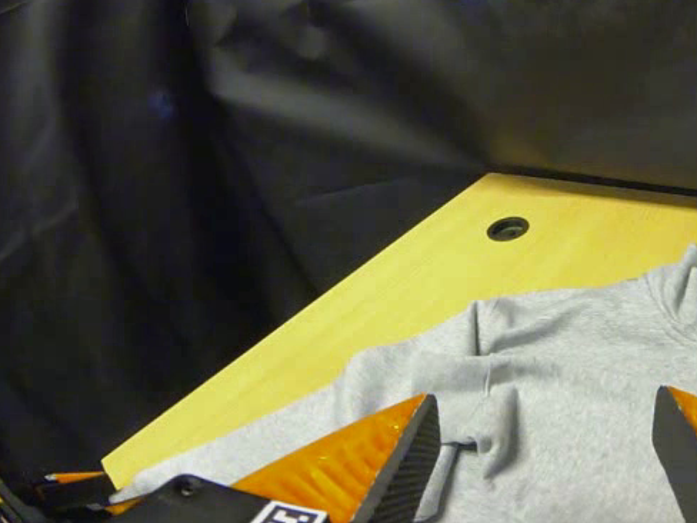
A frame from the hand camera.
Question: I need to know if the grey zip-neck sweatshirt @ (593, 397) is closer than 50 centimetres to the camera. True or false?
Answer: true

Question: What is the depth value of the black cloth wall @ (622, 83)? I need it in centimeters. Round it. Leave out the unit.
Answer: 38

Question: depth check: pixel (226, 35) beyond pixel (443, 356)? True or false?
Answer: true

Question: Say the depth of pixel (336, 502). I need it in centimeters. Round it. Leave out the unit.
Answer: 10

